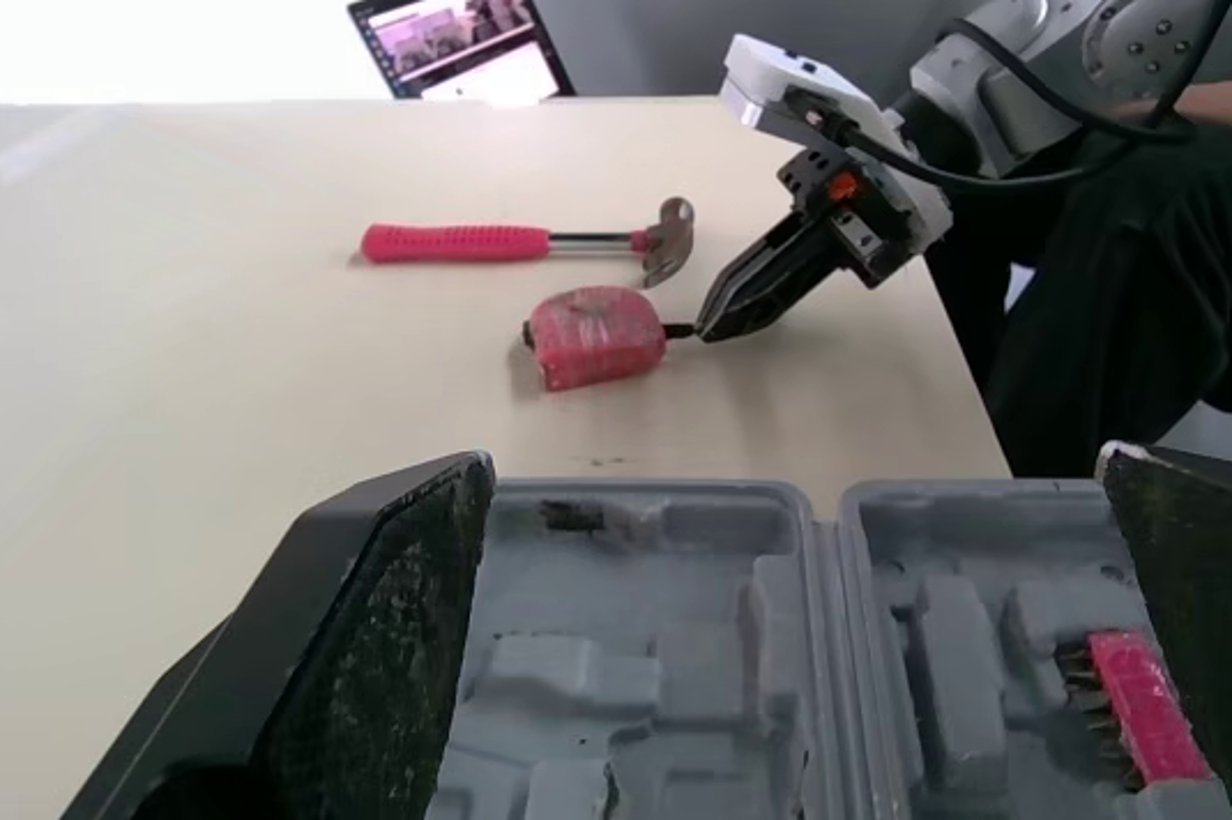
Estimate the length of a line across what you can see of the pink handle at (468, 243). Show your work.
Physical size ≈ 10.7 cm
Edge pixels: (362, 243), (549, 243)
Size in pixels = 549 - 362 = 187 px
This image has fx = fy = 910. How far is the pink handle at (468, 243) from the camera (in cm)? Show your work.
Distance from the camera = focal length * physical size / size in pixels = 910 * 10.7 / 187 = 52.1 cm
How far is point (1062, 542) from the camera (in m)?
0.289
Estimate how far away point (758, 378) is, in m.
0.413
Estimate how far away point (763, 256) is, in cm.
40.0
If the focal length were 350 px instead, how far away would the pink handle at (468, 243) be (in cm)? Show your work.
Distance from the camera = focal length * physical size / size in pixels = 350 * 10.7 / 187 = 20.0 cm
